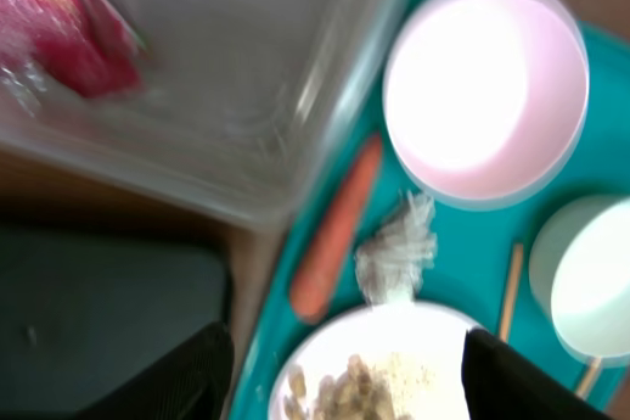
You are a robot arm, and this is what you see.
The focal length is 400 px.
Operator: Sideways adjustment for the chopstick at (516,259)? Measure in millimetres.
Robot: Right by 127 millimetres
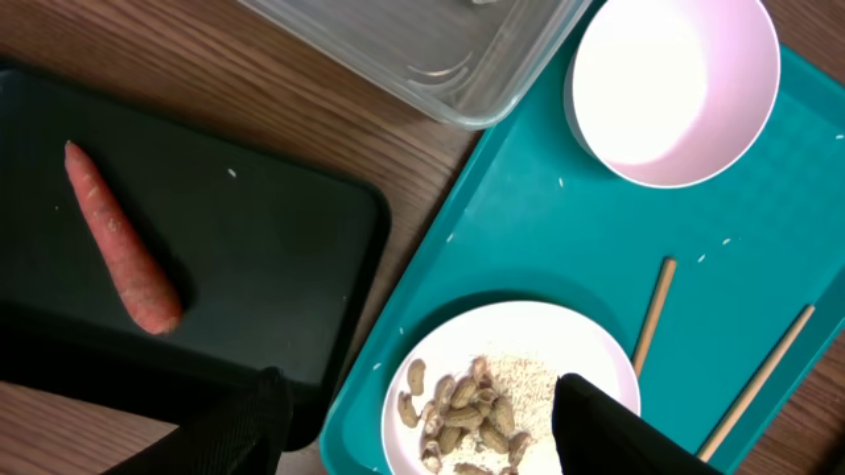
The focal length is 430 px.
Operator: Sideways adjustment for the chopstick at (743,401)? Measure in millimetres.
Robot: Right by 249 millimetres
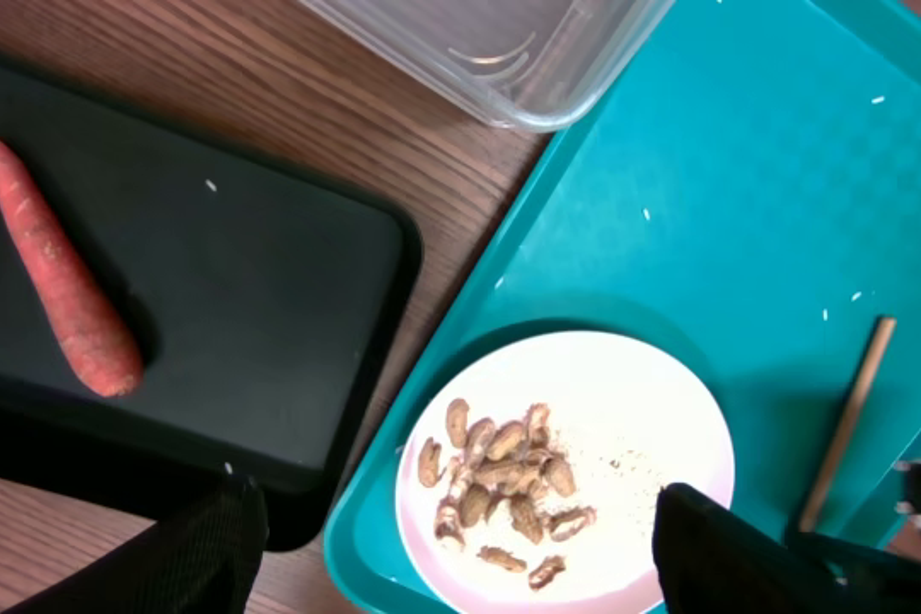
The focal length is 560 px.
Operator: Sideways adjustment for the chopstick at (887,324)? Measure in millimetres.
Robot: Right by 240 millimetres
